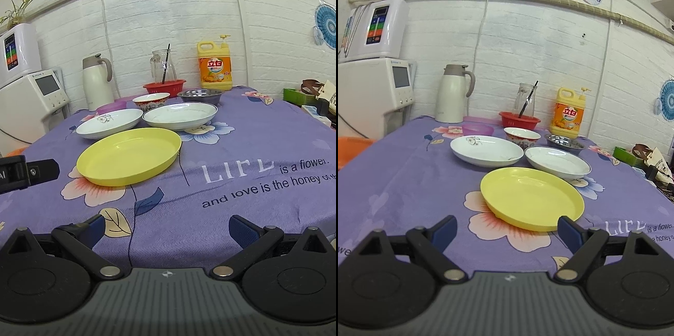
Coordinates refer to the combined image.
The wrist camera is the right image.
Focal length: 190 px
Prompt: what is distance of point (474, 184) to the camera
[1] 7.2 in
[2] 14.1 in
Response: 2

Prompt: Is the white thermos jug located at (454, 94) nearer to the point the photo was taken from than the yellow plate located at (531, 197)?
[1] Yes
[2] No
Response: 2

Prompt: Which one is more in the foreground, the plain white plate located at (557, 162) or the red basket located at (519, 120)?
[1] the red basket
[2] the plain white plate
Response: 2

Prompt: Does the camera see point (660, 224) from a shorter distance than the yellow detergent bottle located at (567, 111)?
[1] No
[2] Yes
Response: 2

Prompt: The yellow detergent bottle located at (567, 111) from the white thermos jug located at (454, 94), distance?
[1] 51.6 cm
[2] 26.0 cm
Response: 1

